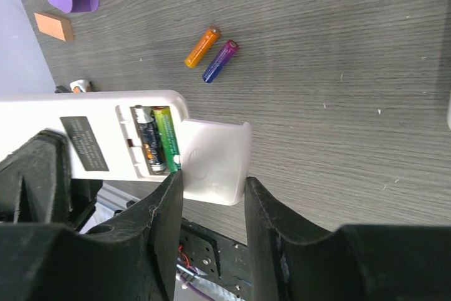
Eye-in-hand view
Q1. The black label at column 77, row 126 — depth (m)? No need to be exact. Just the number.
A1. 0.14

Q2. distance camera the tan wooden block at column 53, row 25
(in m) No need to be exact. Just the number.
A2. 0.36

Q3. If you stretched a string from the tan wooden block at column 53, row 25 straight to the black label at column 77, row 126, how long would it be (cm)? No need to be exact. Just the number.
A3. 30

